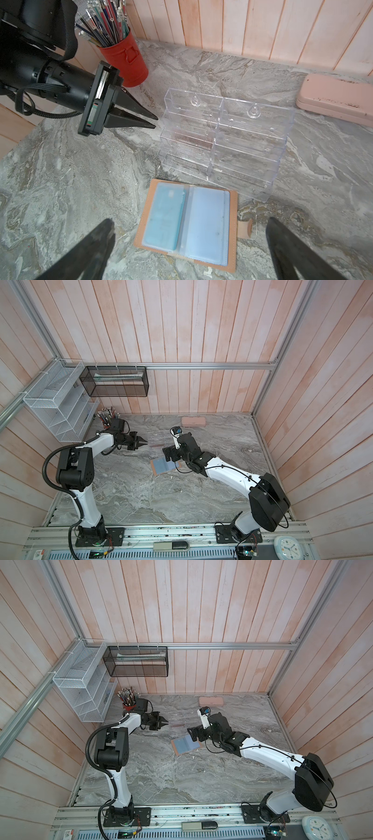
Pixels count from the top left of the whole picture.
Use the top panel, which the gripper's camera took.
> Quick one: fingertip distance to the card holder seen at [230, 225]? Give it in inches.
7.1 in
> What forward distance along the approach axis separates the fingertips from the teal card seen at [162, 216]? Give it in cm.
11.8 cm
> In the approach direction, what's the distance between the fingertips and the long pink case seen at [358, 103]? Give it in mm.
210 mm
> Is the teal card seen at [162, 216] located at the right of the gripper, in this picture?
nope
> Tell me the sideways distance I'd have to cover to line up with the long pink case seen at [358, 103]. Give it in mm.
293 mm to the right
